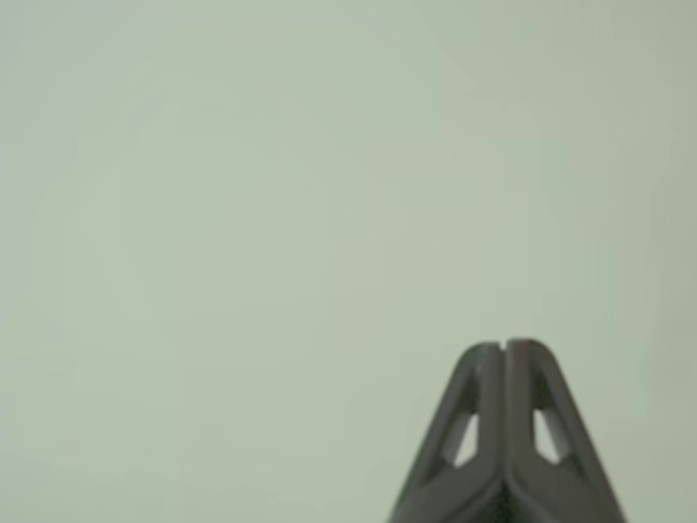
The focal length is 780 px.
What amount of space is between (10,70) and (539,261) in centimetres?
40.9

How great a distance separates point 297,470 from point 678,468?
37.1 cm

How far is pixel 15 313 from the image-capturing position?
673mm

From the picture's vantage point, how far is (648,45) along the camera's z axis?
21.44 inches

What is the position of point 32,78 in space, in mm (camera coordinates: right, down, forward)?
(-212, -125, 581)

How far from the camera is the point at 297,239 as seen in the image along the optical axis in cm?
63.7

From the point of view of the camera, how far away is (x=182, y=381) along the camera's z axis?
2.298 feet

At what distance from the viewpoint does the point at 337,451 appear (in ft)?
2.388

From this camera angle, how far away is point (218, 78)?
57.7 centimetres

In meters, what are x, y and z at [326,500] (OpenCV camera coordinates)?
(-0.019, 0.228, 0.750)

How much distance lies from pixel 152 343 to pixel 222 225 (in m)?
0.127

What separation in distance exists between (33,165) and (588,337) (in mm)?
458

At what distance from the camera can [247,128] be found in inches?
23.38

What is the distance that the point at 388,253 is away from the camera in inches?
25.14

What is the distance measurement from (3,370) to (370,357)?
0.993 ft

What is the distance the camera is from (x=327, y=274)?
0.650 m

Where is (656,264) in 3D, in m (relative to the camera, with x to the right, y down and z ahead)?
(0.259, 0.002, 0.626)

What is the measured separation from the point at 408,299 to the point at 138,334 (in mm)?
224
